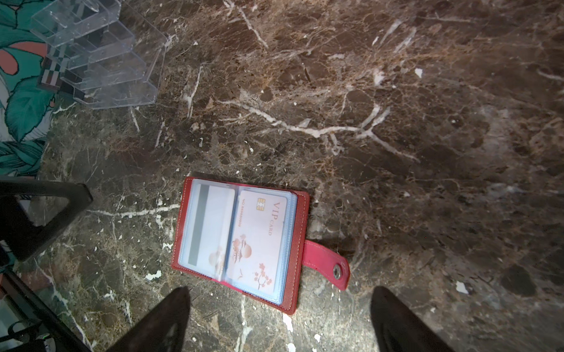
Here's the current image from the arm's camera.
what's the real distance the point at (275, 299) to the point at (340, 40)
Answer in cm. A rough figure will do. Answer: 24 cm
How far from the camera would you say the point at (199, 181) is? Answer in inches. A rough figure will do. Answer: 10 in
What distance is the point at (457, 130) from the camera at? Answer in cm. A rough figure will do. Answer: 16 cm
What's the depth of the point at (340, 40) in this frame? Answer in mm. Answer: 209 mm
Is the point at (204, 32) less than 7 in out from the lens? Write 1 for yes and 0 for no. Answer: 0
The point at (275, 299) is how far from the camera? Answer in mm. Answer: 188 mm
